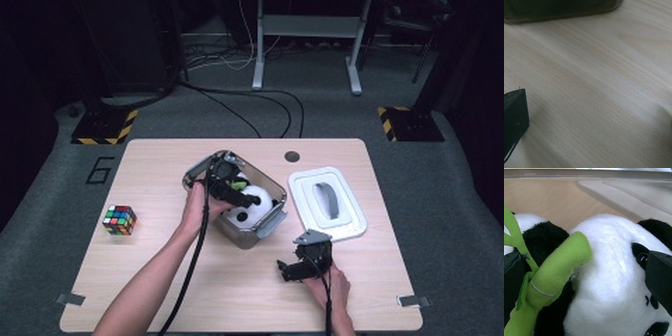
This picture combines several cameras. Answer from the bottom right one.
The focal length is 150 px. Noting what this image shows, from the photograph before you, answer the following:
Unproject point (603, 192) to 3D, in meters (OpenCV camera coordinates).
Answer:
(0.026, -0.105, 0.274)

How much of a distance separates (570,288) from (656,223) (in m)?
0.107

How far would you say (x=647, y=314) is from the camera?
0.316 feet

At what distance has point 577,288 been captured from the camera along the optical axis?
95 millimetres

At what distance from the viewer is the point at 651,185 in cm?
29.3

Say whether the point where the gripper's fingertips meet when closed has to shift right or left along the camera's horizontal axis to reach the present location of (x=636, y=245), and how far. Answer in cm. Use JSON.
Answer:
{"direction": "right", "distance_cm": 3.3}

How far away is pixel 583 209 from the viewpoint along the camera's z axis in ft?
0.843

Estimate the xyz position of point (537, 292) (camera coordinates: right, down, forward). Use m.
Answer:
(-0.026, 0.021, 0.076)

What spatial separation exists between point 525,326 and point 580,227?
0.077 metres

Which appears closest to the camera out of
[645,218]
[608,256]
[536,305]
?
[536,305]

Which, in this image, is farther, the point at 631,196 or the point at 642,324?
the point at 631,196

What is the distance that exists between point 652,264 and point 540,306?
66mm

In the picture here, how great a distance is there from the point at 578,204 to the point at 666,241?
0.162 metres

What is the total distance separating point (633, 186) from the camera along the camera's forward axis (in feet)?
0.941

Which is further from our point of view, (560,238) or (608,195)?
(608,195)

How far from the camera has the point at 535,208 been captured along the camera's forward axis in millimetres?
247

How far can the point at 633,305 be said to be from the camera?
0.094 m

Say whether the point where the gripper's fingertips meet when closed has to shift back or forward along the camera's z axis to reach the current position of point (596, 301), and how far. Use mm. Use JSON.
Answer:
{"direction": "back", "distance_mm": 24}

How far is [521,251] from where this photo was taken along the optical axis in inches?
3.33

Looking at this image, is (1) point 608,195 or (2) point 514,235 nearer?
(2) point 514,235

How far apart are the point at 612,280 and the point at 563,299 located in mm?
31

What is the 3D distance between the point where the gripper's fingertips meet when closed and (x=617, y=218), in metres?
0.048

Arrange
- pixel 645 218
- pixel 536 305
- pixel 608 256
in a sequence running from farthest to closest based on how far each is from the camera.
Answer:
1. pixel 645 218
2. pixel 608 256
3. pixel 536 305

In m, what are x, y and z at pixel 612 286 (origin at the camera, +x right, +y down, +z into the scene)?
(0.014, 0.020, 0.092)

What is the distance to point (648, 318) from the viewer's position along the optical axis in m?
0.095

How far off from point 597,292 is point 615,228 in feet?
0.173

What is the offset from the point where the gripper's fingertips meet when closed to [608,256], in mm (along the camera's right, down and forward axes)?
(15, -5, -13)
